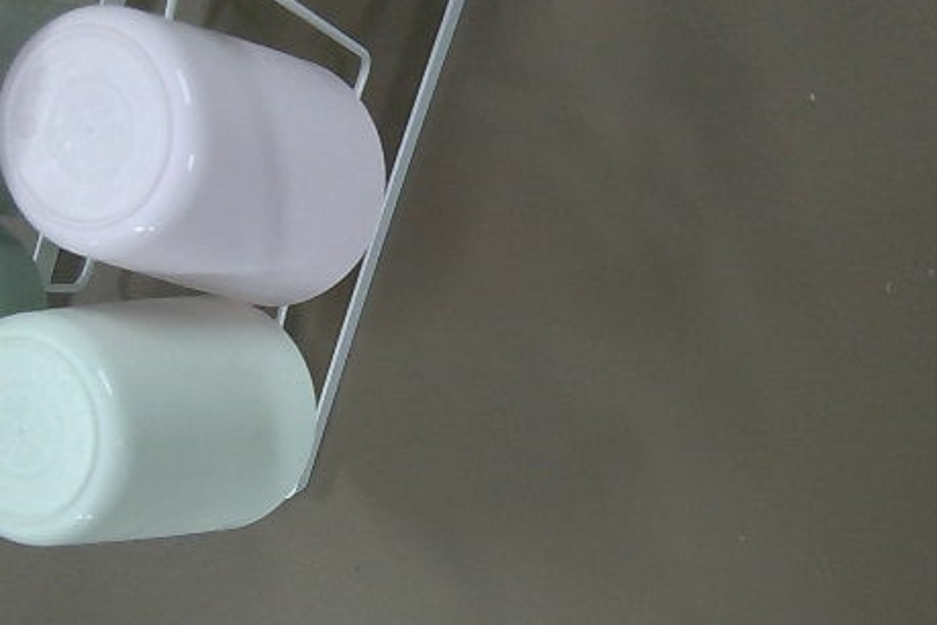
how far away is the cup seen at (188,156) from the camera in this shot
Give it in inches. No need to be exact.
8 inches.

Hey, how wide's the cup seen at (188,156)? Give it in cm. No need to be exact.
6 centimeters.

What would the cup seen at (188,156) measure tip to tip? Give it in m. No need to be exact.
0.10 meters.

